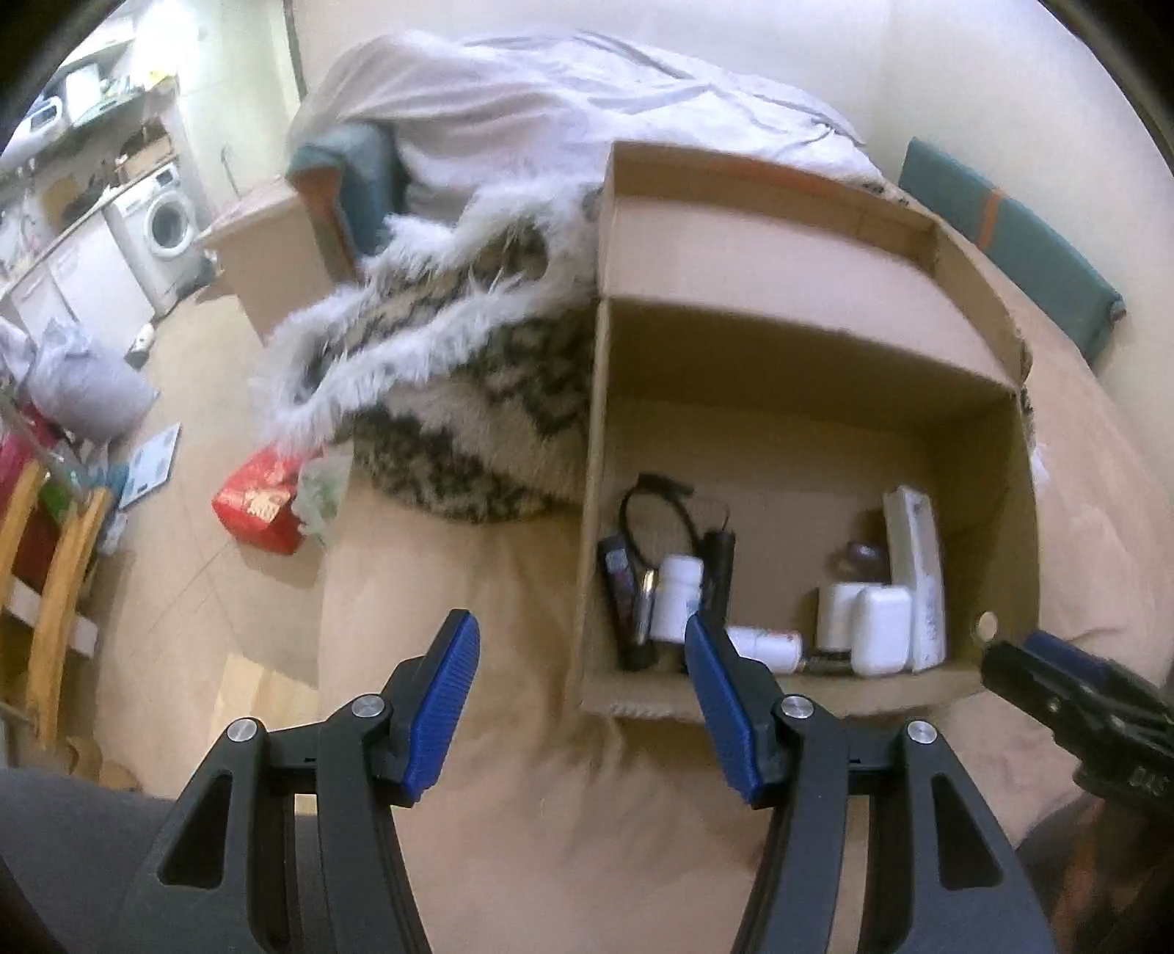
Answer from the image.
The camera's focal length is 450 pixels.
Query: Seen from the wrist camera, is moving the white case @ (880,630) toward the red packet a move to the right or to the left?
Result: Left
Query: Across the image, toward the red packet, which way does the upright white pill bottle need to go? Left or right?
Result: Left
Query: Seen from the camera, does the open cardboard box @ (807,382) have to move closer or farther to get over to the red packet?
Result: Farther
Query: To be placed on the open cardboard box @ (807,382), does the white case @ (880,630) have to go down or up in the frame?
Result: Up
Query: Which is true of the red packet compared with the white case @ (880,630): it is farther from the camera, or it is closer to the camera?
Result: Farther
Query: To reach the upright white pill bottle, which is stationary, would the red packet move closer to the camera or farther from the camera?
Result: Closer
